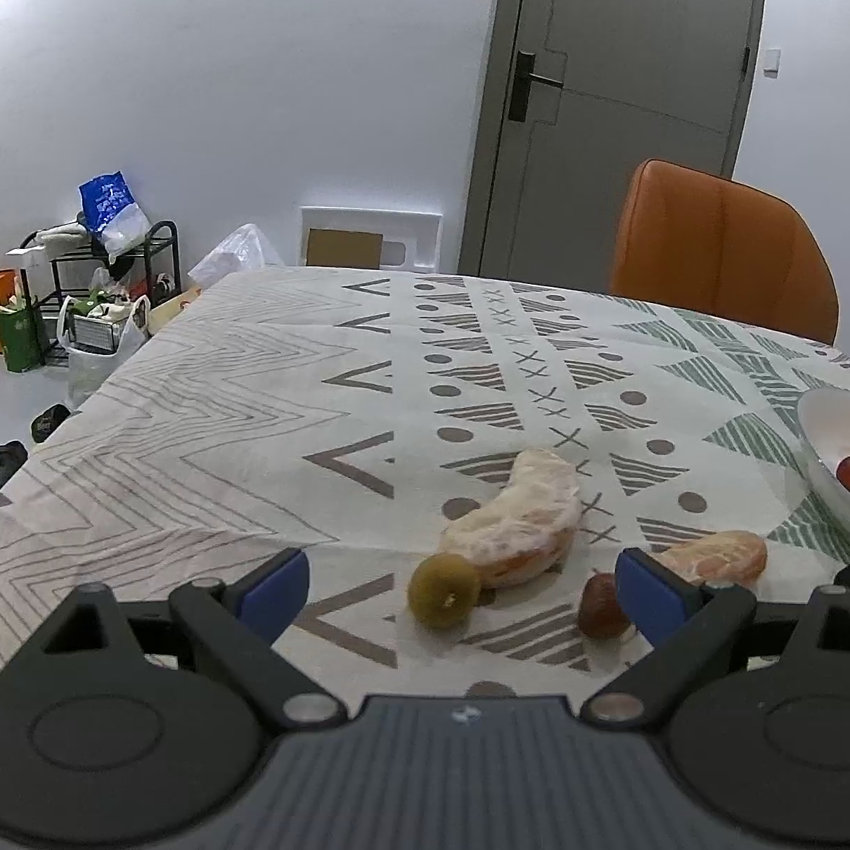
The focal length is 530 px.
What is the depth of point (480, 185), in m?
1.515
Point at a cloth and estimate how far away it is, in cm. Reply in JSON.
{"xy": [335, 413], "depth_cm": 27.8}
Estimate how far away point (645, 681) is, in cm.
6.5
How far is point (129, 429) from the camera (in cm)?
24.2
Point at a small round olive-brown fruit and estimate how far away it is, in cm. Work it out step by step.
Position in the image: (444, 588)
Opposite edges: (416, 617), (469, 563)
Span in the image = √((469 - 416)² + (617 - 563)²) = 76 px
Physical span ≈ 2.7 cm
Depth = focal length × physical span / span in the image = 530 × 2.7 / 76 = 18.8 cm
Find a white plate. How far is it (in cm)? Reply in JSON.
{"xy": [835, 420], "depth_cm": 31.6}
